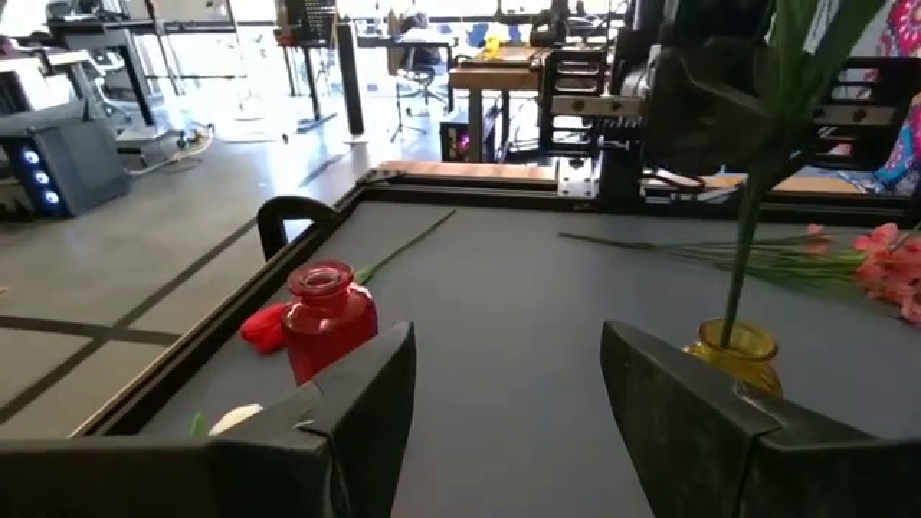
> To widen the gap between the yellow vase seen at (x=743, y=360) and the red vase seen at (x=331, y=311) by nudging only the red vase seen at (x=331, y=311), which side of the red vase seen at (x=331, y=311) do you touch, right or left, in the camera's view?
a: left b: right
b
> If the arm must stay on the far side of the red vase seen at (x=331, y=311) from the yellow vase seen at (x=743, y=360), which side of the red vase seen at (x=331, y=311) should it be on, left or right?
a: right b: left
b
